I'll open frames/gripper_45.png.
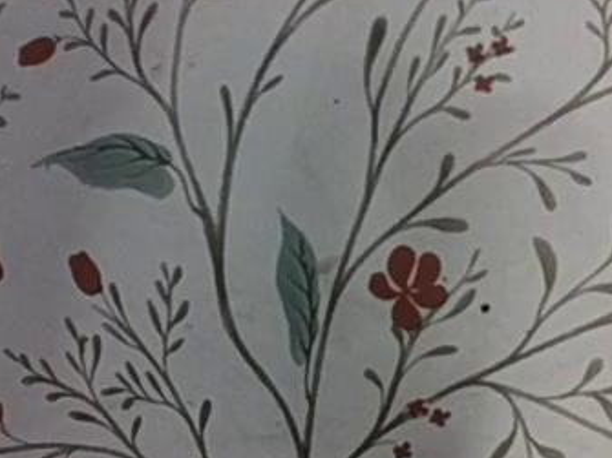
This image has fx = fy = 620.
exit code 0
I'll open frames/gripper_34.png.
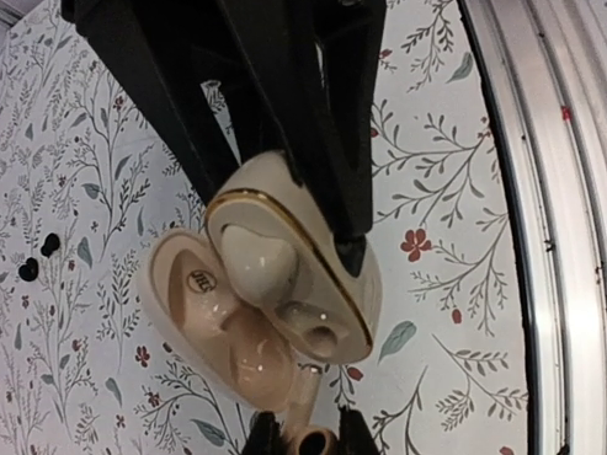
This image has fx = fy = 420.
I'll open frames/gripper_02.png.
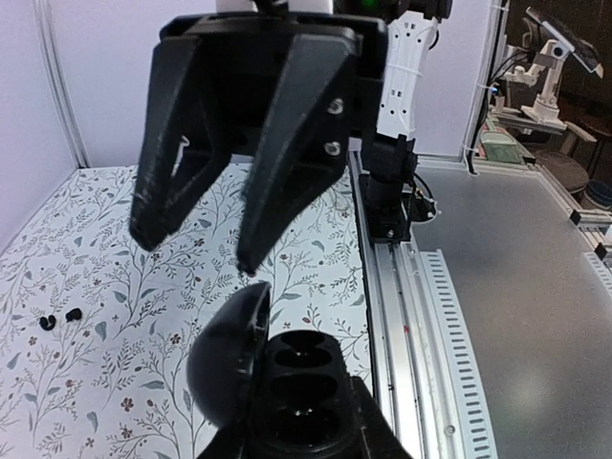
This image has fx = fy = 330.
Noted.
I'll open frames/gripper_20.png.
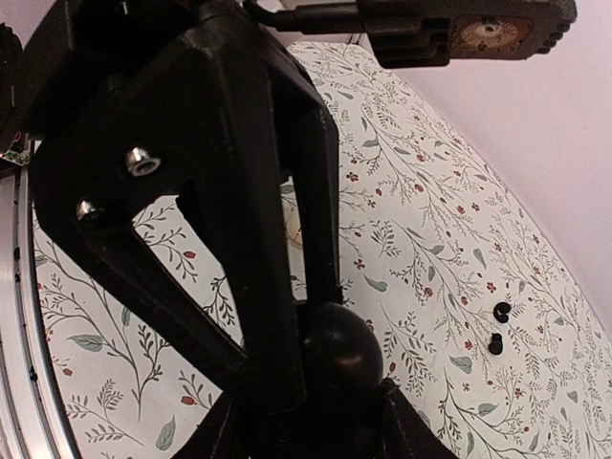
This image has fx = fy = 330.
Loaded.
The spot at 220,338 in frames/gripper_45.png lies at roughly 123 mm from the camera.
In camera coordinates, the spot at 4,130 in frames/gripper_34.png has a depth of 495 mm.
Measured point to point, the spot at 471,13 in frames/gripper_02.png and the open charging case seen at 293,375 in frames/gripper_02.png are 737 mm apart.
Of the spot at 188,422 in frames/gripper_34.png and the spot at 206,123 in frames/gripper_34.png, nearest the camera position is the spot at 206,123 in frames/gripper_34.png.
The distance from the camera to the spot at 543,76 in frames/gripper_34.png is 225 mm.
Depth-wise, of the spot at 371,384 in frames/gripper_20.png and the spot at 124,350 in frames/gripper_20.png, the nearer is the spot at 371,384 in frames/gripper_20.png.
